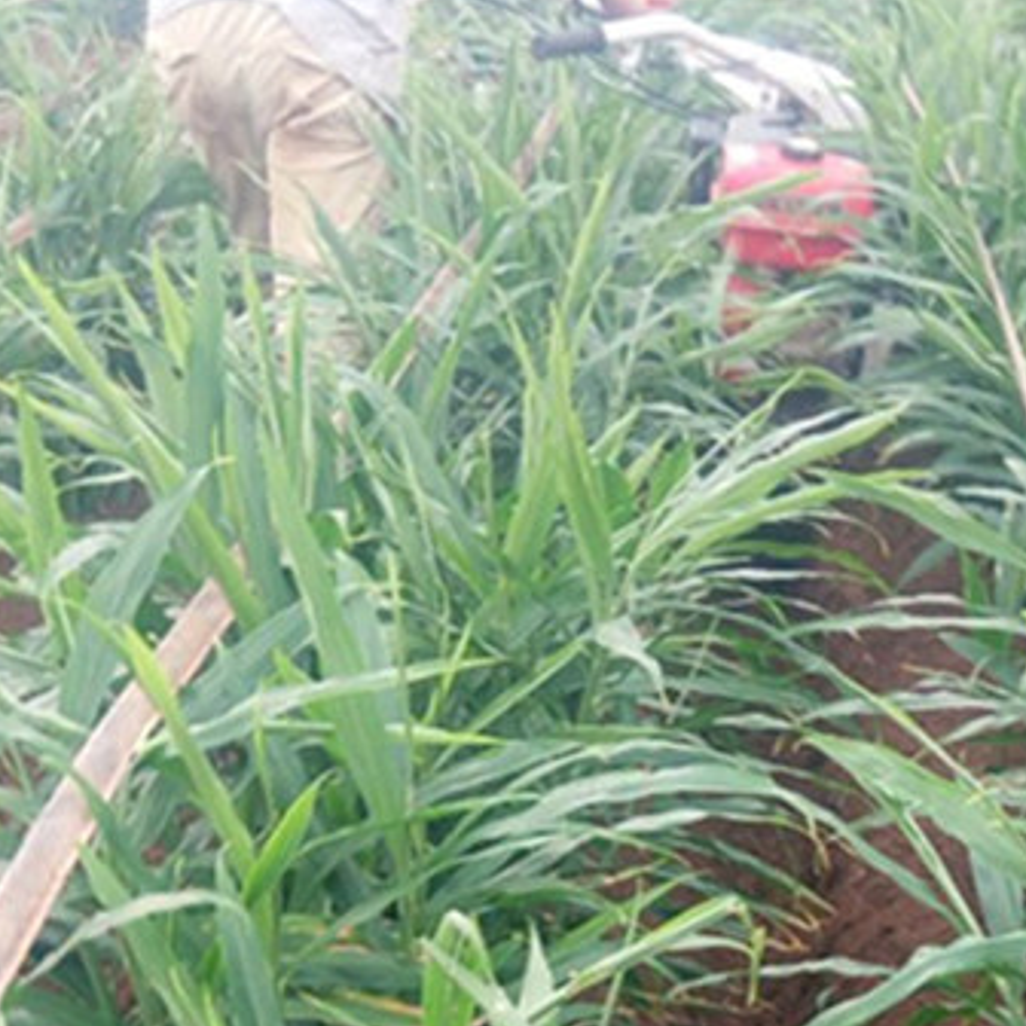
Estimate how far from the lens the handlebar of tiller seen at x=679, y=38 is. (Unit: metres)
4.627 metres
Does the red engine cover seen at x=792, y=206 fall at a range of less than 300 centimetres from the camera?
no
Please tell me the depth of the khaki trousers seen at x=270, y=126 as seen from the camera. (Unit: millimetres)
4789 millimetres
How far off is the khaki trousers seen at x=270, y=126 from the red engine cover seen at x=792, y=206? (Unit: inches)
43.4 inches
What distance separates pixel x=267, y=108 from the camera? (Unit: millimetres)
4742 millimetres
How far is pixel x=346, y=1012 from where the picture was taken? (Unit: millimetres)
2731 millimetres
